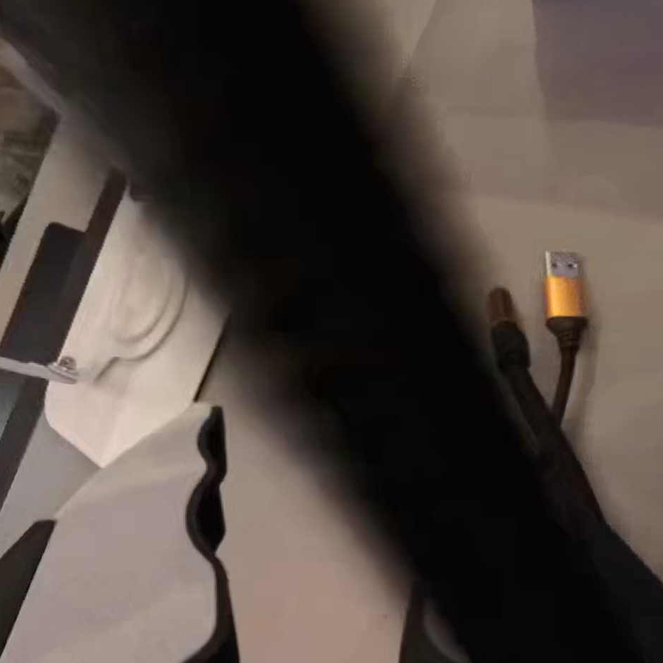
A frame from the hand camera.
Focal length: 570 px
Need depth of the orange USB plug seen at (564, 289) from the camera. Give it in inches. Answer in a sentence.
The estimated depth of the orange USB plug seen at (564, 289) from the camera is 9 inches.
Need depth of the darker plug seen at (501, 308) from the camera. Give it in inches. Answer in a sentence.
The estimated depth of the darker plug seen at (501, 308) from the camera is 9 inches.
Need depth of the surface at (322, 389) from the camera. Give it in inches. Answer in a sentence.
The estimated depth of the surface at (322, 389) from the camera is 11 inches.
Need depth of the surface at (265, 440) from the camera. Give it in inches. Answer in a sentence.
The estimated depth of the surface at (265, 440) from the camera is 12 inches.
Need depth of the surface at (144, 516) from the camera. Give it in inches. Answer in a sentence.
The estimated depth of the surface at (144, 516) from the camera is 3 inches.
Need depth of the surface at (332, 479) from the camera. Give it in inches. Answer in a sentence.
The estimated depth of the surface at (332, 479) from the camera is 10 inches.
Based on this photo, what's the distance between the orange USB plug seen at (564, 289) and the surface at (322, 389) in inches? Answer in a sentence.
The segment joining the orange USB plug seen at (564, 289) and the surface at (322, 389) has a length of 5 inches.
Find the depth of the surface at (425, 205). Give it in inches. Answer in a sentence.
From where the picture was taken, the surface at (425, 205) is about 11 inches away.
